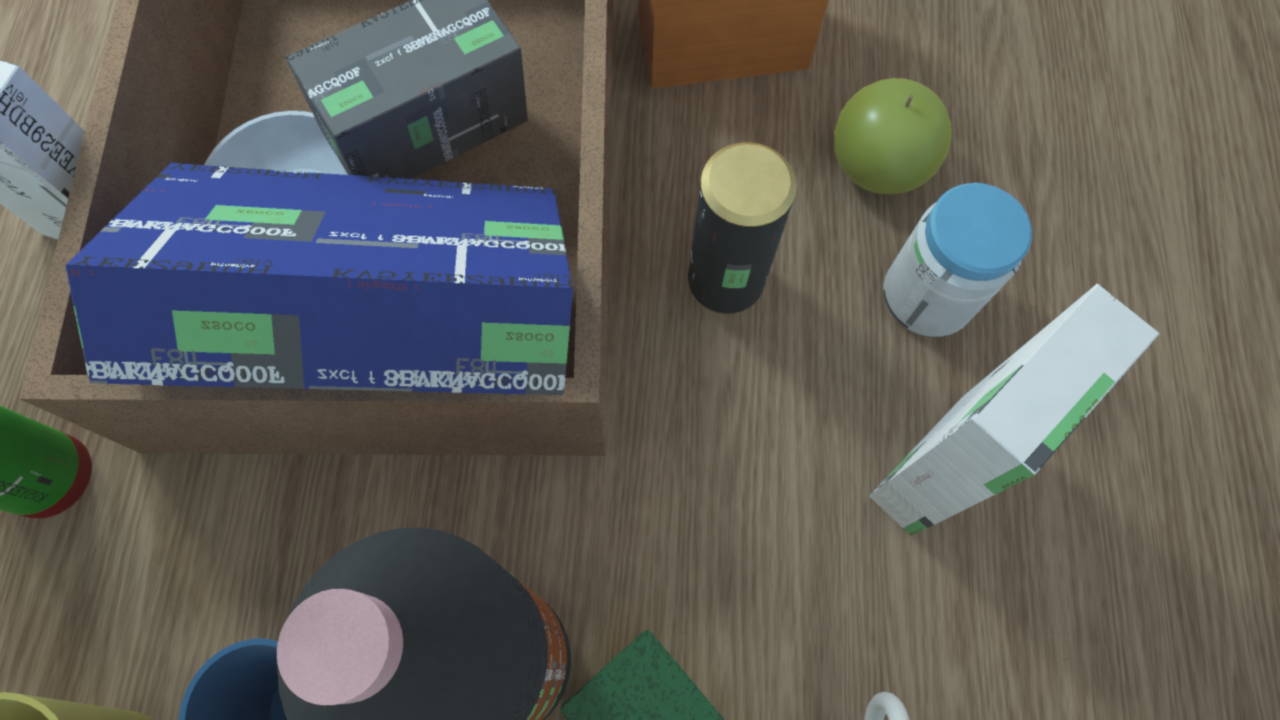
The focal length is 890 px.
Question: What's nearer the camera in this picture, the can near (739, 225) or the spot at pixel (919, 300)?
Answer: can near (739, 225)

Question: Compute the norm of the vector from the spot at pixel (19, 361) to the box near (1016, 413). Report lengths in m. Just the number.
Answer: 0.615

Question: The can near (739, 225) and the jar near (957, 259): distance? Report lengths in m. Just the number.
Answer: 0.131

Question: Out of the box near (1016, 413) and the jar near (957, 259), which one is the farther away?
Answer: jar

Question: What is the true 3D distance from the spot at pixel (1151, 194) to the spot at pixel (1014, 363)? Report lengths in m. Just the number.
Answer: 0.293

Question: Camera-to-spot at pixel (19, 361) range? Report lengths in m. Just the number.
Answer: 0.595

